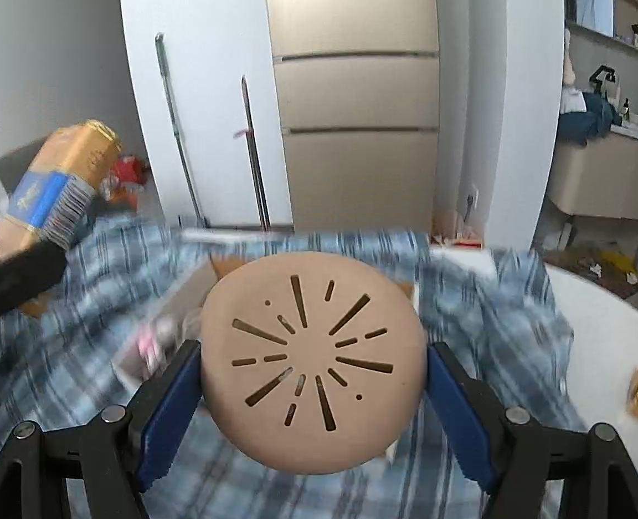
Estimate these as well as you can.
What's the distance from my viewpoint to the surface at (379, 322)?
0.112 meters.

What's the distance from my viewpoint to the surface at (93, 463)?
0.052 meters.

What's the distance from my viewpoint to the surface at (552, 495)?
0.140 meters.

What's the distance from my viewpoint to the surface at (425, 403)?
0.259 meters.

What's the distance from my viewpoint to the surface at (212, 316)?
0.112 meters.

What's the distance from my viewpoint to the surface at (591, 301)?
0.331 meters.

